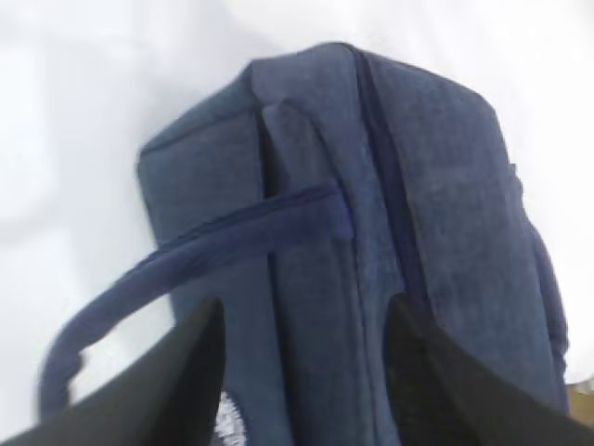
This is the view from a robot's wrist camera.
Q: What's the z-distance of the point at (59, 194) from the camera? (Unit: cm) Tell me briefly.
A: I'd estimate 29.1cm.
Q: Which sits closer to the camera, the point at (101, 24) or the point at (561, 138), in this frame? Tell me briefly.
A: The point at (101, 24) is closest.
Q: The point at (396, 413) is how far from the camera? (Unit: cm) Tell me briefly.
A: The depth is 10.6cm.
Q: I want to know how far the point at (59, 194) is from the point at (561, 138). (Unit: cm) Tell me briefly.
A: It comes to 46.1cm.
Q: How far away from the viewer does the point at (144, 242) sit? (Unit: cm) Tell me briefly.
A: 30.9cm, roughly.
